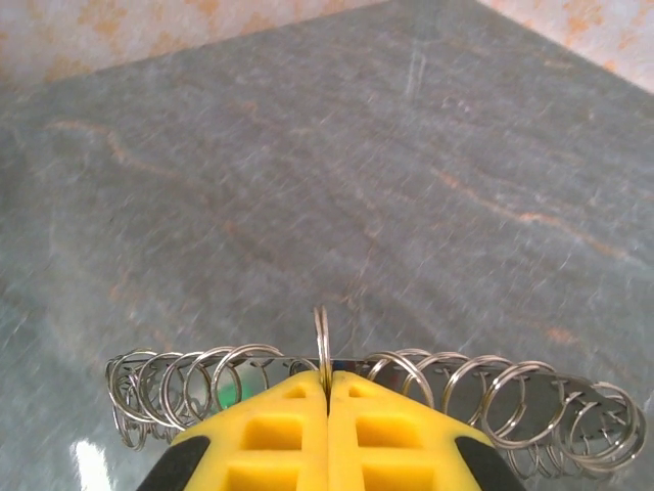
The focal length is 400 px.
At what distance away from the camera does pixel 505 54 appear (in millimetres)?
531

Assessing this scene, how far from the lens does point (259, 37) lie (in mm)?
563

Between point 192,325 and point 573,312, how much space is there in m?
0.279

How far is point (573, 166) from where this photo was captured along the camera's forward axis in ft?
1.289

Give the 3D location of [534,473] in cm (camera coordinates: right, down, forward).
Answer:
(11.0, 12.5, 21.4)

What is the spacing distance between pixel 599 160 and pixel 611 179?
0.028 meters

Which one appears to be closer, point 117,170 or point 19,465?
point 19,465

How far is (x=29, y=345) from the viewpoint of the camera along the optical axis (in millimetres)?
278

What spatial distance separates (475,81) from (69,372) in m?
0.507

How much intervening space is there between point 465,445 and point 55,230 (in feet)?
1.264

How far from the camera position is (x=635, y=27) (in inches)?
18.88

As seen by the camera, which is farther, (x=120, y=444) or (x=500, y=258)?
(x=500, y=258)

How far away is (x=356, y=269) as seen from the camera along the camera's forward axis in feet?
1.041

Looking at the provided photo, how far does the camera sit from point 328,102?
46.0cm

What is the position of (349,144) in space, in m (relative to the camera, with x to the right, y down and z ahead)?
(0.020, -0.101, 0.413)

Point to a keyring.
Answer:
[428,381]

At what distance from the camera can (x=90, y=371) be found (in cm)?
26.6

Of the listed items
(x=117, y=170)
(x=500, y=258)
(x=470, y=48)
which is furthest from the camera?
(x=470, y=48)
